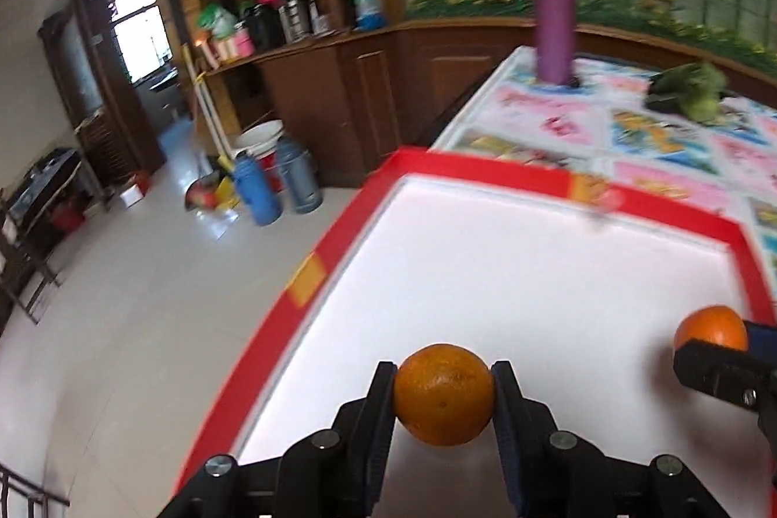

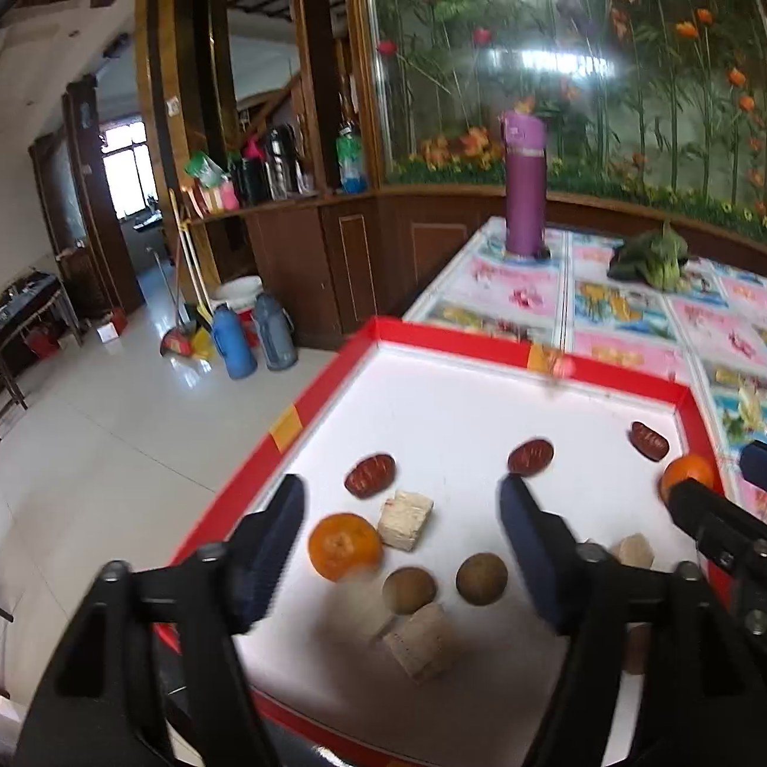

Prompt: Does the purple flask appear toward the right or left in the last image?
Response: right

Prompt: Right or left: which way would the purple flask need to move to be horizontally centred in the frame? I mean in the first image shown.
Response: left

